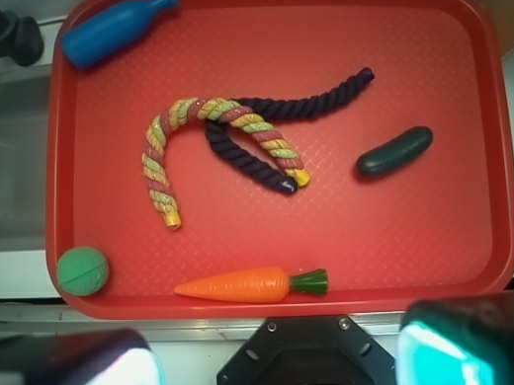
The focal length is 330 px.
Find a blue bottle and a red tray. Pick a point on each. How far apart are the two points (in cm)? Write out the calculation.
Blue bottle: pixel (113, 30), depth ≈ 26.6 cm
Red tray: pixel (512, 190), depth ≈ 27.5 cm
Gap in the image plane ≈ 37.4 cm
Depth gap = 27.5 - 26.6 = 0.9 cm
Total distance = √(gap in the image plane² + depth gap²) = √(37.4² + 0.9²) = 37.4 cm
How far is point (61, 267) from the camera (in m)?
0.248
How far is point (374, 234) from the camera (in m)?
0.283
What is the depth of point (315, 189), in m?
0.284
